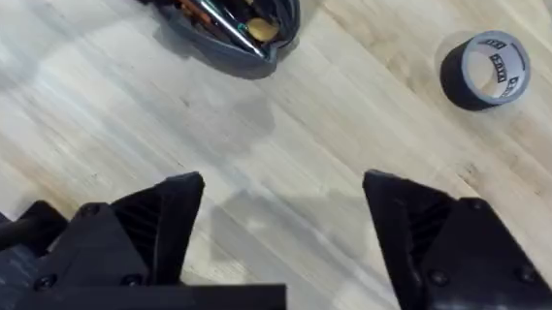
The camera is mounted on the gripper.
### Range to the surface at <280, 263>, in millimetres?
Roughly 447mm

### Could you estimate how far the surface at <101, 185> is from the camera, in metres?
Roughly 0.431m

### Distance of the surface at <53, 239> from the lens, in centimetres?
Roughly 42.1cm

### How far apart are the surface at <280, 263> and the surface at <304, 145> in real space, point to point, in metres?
Roughly 0.153m

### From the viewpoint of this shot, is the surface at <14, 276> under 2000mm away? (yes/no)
Yes

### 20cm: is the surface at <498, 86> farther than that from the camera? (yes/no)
Yes

